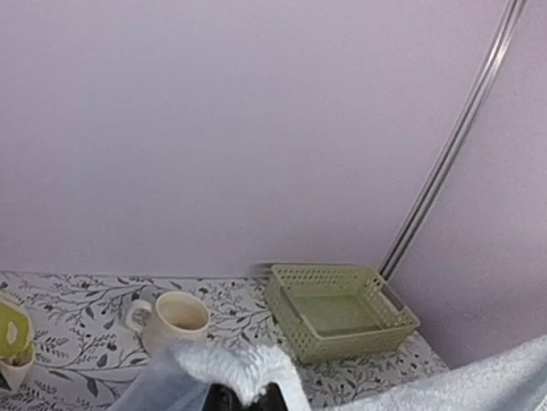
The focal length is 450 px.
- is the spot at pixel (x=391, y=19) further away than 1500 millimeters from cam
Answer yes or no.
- no
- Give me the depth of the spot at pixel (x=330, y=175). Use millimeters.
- From where the picture was taken, the spot at pixel (x=330, y=175) is about 925 millimeters away.
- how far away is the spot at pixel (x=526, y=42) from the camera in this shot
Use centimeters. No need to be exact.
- The z-distance from the camera to the spot at pixel (x=526, y=42) is 90 centimeters.
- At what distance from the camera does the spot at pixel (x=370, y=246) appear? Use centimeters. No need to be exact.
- Relative to the camera, the spot at pixel (x=370, y=246) sits at a depth of 113 centimeters.
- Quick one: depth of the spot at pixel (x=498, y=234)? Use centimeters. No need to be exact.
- The spot at pixel (x=498, y=234) appears at a camera distance of 95 centimeters.
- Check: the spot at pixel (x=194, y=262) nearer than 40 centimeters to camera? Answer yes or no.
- no
